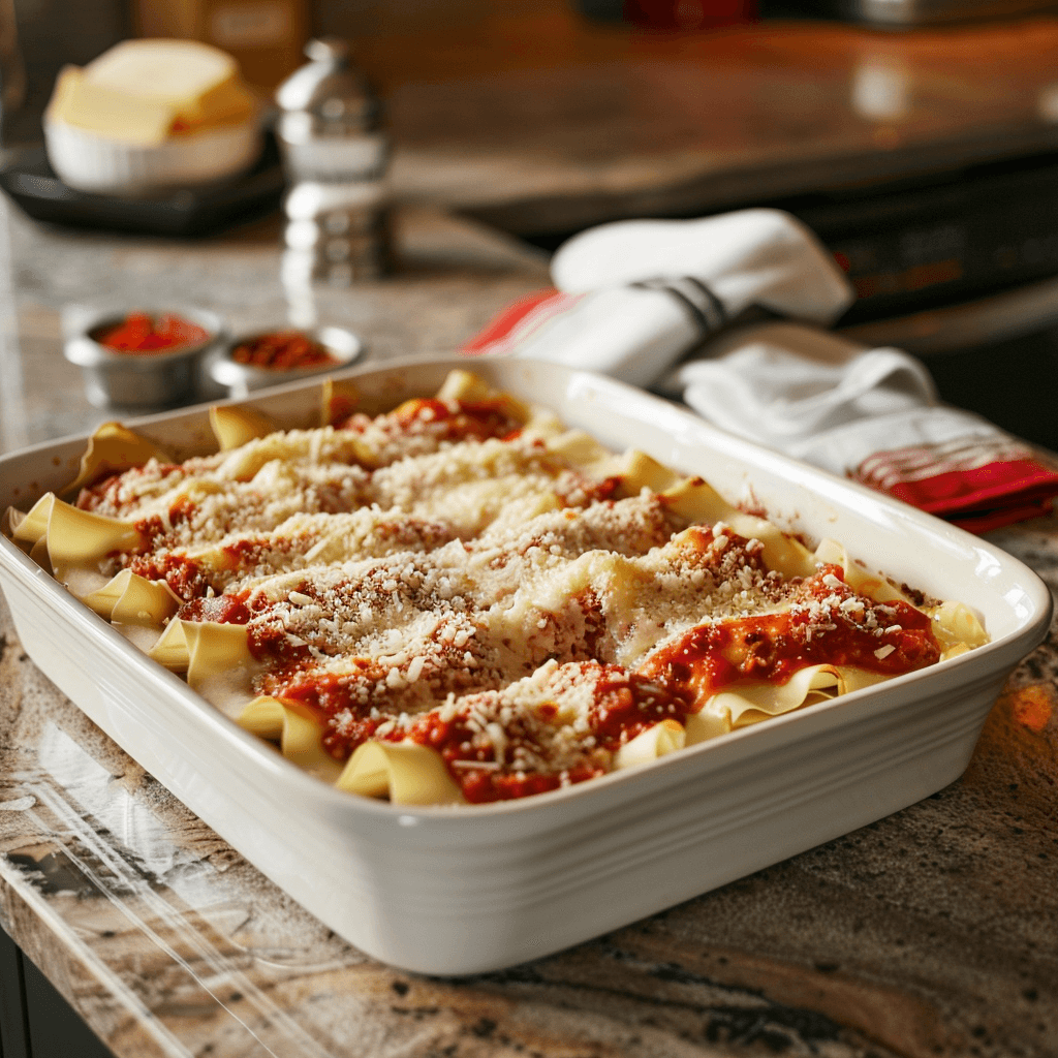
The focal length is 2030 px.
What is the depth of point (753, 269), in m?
1.000
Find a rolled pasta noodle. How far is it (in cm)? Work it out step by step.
Location: (400, 775)
Endpoints: (346, 765), (458, 787)
Size in the image = sqrt((458 - 346)^2 + (787 - 765)^2) = 114 px
Real size: about 3.7 cm
Distance from the camera = focal length * real size / size in the image = 2030 * 3.7 / 114 = 65.9 cm
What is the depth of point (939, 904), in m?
0.688
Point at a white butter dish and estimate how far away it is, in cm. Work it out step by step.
Location: (148, 162)
Endpoints: (51, 162), (260, 151)
Size in the image = sqrt((260 - 51)^2 + (162 - 151)^2) = 209 px
Real size: about 11.9 cm
Distance from the camera = focal length * real size / size in the image = 2030 * 11.9 / 209 = 115.6 cm
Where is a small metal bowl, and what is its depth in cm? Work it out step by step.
Location: (139, 367)
Endpoints: (72, 363), (222, 342)
Size in the image = sqrt((222 - 72)^2 + (363 - 342)^2) = 151 px
Real size: about 7.2 cm
Distance from the camera = focal length * real size / size in the image = 2030 * 7.2 / 151 = 96.8 cm
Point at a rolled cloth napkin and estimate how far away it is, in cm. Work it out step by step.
Location: (666, 292)
Endpoints: (464, 349), (829, 254)
Size in the image = sqrt((829 - 464)^2 + (349 - 254)^2) = 377 px
Real size: about 18.6 cm
Distance from the camera = focal length * real size / size in the image = 2030 * 18.6 / 377 = 100.2 cm
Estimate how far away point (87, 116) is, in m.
1.145
